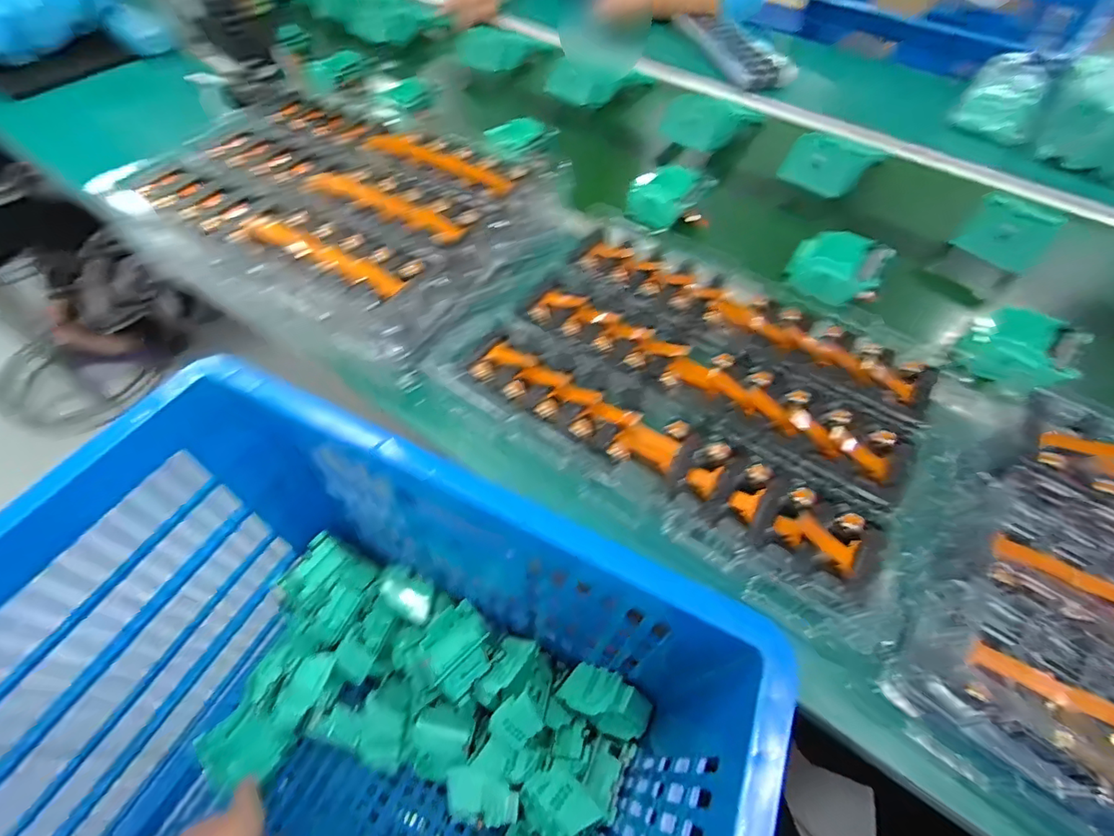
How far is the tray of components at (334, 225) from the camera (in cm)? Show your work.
Endpoints: (97, 192), (572, 234)
Actual span ≈ 48.8 cm
Span in the image = √((572 − 97)² + (234 − 192)²) = 477 px
Focal length ≈ 490 px
Distance = focal length × actual span ÷ span in the image = 490 × 48.8 ÷ 477 = 50.1 cm
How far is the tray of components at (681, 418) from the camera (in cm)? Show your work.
Endpoints: (462, 326), (944, 590)
Actual span ≈ 47.1 cm
Span in the image = √((944 − 462)² + (590 − 326)²) = 550 px
Distance = focal length × actual span ÷ span in the image = 490 × 47.1 ÷ 550 = 42.0 cm
